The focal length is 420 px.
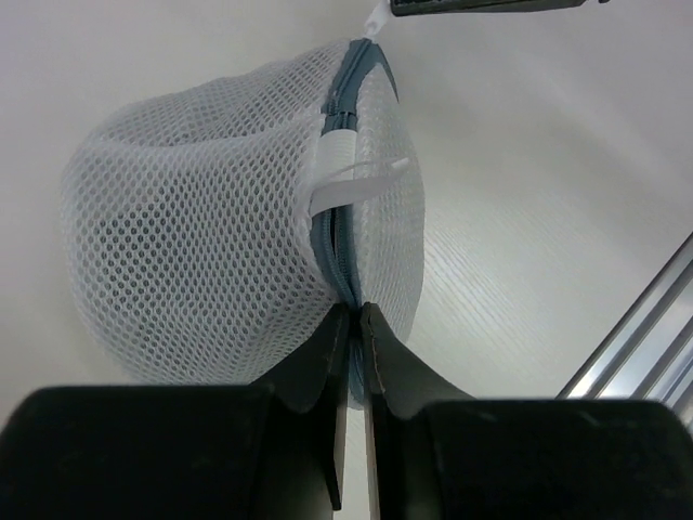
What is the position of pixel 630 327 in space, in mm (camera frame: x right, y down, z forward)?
(225, 54, 337)

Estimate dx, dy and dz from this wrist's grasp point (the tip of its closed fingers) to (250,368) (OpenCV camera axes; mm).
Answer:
(-42, 24, 21)

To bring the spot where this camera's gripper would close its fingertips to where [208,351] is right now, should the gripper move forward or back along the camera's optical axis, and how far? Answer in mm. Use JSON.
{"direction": "forward", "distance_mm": 21}

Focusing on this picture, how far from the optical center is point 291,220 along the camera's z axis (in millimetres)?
142

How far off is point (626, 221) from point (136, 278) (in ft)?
1.200

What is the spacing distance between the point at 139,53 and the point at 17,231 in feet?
0.496

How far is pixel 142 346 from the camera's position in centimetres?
17.6

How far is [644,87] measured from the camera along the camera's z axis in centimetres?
37.1

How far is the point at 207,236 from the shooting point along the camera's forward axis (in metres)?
0.159

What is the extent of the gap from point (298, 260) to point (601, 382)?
29.6cm

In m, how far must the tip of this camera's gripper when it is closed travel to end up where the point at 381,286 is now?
0.024

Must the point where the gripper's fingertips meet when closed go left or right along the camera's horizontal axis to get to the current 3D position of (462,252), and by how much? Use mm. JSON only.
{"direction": "right", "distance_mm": 84}

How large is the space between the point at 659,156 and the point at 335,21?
0.300 m

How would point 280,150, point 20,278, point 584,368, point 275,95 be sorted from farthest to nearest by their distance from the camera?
point 584,368, point 20,278, point 275,95, point 280,150

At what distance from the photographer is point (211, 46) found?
1.041 ft

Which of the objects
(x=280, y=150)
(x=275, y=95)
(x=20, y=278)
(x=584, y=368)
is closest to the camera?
(x=280, y=150)

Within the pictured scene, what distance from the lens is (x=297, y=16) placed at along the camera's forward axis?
13.03 inches

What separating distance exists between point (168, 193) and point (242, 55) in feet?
0.670

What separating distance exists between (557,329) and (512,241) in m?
0.077

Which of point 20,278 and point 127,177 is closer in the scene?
point 127,177

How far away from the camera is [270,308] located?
0.512 feet

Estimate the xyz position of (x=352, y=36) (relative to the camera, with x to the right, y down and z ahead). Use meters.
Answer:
(0.000, -0.179, 0.336)

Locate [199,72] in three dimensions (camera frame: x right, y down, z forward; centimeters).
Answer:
(-11.4, -14.1, 31.3)

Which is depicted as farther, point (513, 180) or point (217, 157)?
point (513, 180)

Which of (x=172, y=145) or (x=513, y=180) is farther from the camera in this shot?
(x=513, y=180)

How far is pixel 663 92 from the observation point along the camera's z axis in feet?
1.224

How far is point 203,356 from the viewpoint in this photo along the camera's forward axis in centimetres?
17.1
